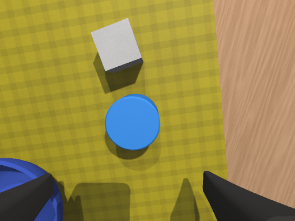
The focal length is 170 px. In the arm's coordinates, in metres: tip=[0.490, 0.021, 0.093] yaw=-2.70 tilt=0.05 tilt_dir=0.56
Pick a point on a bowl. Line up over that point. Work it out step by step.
Bowl: at (19, 177)
Where the gripper would land: (133, 159)
Offset right in the image ≈ -0.090 m
Offset up in the image ≈ -0.014 m
Image right, in the arm's axes = (cos(yaw), sin(yaw)) = (cos(-2.70), sin(-2.70)) = (-0.904, -0.427)
Image up, in the arm's axes = (-sin(yaw), cos(yaw)) = (0.427, -0.904)
Move = offset right · image right + offset up · image up = -0.090 · (-0.904, -0.427) + (-0.014) · (0.427, -0.904) = (0.075, 0.051) m
Goal = tip + move = (0.490, 0.021) + (0.075, 0.051) = (0.565, 0.072) m
Length of the move = √(0.075² + 0.051²) = 0.091 m
Already lined up (within 0.02 m)? 0.091 ≥ 0.02, so no
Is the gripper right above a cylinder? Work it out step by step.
Cylinder: at (132, 122)
Where the gripper would land: (133, 159)
Offset right in the image ≈ 0.003 m
Offset up in the image ≈ 0.036 m
Image right, in the arm's axes = (cos(yaw), sin(yaw)) = (cos(-2.70), sin(-2.70)) = (-0.904, -0.427)
Image up, in the arm's axes = (-sin(yaw), cos(yaw)) = (0.427, -0.904)
Move = offset right · image right + offset up · image up = 0.003 · (-0.904, -0.427) + 0.036 · (0.427, -0.904) = (0.013, -0.034) m
Goal = tip + move = (0.490, 0.021) + (0.013, -0.034) = (0.503, -0.013) m
Length of the move = √(0.013² + (-0.034)²) = 0.036 m
Lined up (within 0.02 m)? 0.036 ≥ 0.02, so no
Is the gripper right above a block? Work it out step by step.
Block: at (117, 46)
Where the gripper would land: (133, 159)
Offset right in the image ≈ -0.005 m
Offset up in the image ≈ 0.080 m
Image right, in the arm's axes = (cos(yaw), sin(yaw)) = (cos(-2.70), sin(-2.70)) = (-0.904, -0.427)
Image up, in the arm's axes = (-sin(yaw), cos(yaw)) = (0.427, -0.904)
Move = offset right · image right + offset up · image up = -0.005 · (-0.904, -0.427) + 0.080 · (0.427, -0.904) = (0.039, -0.070) m
Goal = tip + move = (0.490, 0.021) + (0.039, -0.070) = (0.529, -0.049) m
Length of the move = √(0.039² + (-0.070)²) = 0.080 m
Lined up (within 0.02 m)? 0.080 ≥ 0.02, so no
